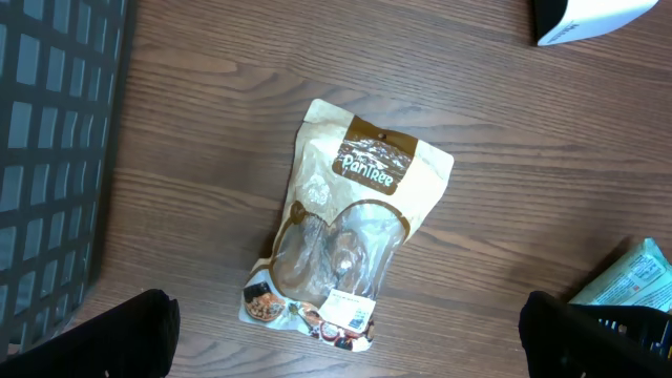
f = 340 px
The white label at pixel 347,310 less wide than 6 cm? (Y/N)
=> Y
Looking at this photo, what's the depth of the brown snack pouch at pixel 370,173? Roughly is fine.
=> about 33 cm
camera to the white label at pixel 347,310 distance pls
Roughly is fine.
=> about 33 cm
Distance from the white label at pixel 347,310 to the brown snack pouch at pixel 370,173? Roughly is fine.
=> about 13 cm
